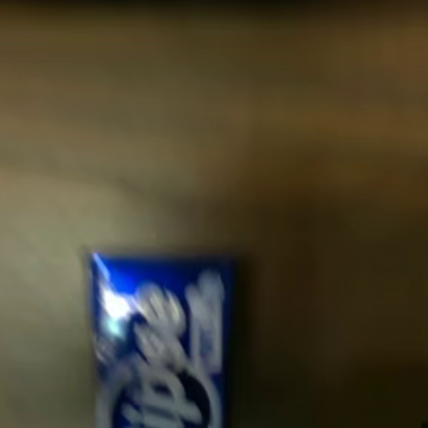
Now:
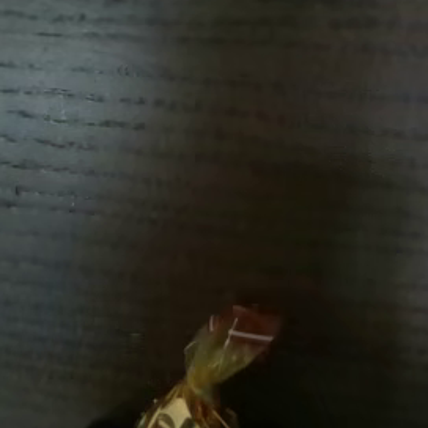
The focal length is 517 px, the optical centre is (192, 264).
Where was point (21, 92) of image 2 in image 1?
out of view
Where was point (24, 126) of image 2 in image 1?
out of view
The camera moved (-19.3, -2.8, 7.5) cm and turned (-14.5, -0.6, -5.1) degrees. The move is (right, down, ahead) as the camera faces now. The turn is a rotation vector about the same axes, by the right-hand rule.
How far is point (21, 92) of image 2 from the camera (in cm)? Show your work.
In image 1: out of view, so can't triangulate
Depth ≈ 8.3 cm
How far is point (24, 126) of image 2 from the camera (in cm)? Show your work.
In image 1: out of view, so can't triangulate
Depth ≈ 8.5 cm
